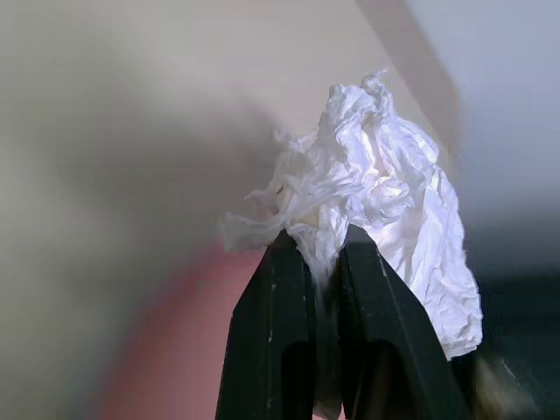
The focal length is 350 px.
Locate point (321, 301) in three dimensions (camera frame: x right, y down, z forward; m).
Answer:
(0.009, 0.019, 0.070)

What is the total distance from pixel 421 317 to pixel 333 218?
0.089 ft

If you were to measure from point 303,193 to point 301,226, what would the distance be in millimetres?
10

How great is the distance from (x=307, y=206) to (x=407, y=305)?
0.103 ft

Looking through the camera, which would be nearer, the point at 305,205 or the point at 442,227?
the point at 305,205

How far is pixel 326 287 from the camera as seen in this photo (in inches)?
2.79

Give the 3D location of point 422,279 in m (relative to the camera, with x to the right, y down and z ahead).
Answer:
(0.045, 0.022, 0.105)

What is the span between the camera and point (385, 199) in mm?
100

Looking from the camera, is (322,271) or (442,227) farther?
(442,227)

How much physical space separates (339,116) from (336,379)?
6.6 centimetres

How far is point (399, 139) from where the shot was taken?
0.108 metres

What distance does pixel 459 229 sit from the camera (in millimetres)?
130

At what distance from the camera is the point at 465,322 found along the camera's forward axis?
0.117 m

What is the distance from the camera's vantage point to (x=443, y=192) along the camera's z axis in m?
0.120

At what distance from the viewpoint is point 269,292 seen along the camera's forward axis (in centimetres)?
6.2

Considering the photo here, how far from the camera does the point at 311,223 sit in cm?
7.8
